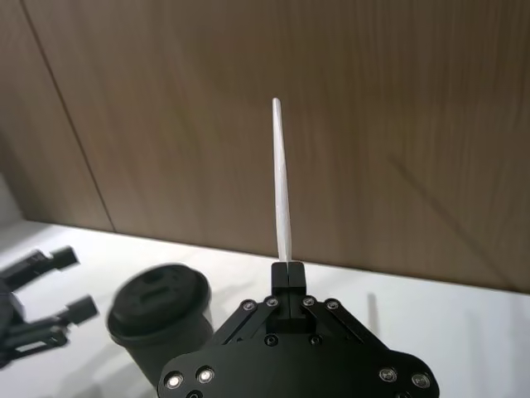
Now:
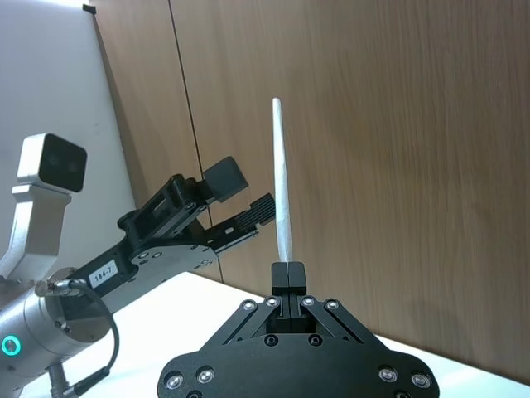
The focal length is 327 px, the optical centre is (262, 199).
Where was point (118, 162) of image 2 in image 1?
out of view
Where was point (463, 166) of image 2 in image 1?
[299, 75]
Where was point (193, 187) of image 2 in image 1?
moved
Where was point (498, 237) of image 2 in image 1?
[328, 140]
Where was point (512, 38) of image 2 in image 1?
out of view
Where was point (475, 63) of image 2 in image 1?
out of view
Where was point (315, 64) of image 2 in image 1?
out of view
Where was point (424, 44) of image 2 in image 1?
out of view
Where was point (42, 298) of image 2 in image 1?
out of view
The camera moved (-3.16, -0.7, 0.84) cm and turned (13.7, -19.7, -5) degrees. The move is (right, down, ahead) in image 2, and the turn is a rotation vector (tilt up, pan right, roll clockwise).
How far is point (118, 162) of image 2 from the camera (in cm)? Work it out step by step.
Match in image 1: out of view, so can't triangulate
Estimated depth ≈ 84.3 cm
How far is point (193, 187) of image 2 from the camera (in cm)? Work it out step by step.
Match in image 1: it moved, so can't triangulate
Estimated depth ≈ 18.8 cm
